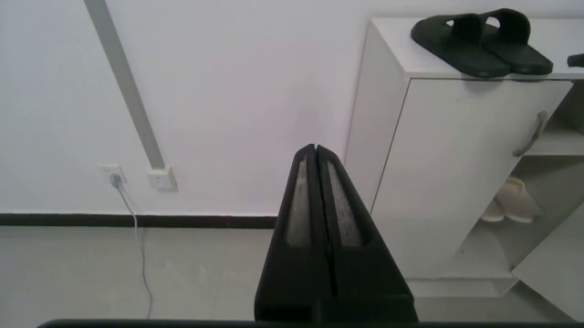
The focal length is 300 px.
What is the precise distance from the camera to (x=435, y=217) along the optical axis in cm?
72.0

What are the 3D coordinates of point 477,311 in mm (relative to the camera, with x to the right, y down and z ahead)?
(657, 501, 1019)

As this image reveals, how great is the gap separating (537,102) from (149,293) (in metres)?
1.186

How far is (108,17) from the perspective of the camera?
686mm

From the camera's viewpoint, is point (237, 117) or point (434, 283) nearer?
point (237, 117)

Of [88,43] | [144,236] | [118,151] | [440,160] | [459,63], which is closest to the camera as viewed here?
[459,63]

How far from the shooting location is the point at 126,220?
3.785 ft

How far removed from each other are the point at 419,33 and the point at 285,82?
0.355 meters

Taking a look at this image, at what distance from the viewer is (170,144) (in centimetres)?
92.3

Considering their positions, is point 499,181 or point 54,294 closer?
point 499,181

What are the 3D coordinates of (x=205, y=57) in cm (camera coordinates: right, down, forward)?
(-21.0, -27.8, 75.0)

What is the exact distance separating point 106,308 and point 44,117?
2.086 ft

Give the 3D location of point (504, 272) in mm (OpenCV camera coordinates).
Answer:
(694, 340, 944)

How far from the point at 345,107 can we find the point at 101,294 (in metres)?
1.020

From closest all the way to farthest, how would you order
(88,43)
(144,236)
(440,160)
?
1. (440,160)
2. (88,43)
3. (144,236)

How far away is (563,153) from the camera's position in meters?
0.705

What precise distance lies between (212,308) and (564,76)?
3.544 ft

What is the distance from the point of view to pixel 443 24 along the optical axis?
22.63 inches

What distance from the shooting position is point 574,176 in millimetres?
721

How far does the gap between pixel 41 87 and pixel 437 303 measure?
4.568 ft

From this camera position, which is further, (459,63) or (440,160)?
(440,160)

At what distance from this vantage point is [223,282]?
105.2 cm

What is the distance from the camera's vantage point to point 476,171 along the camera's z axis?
2.035ft
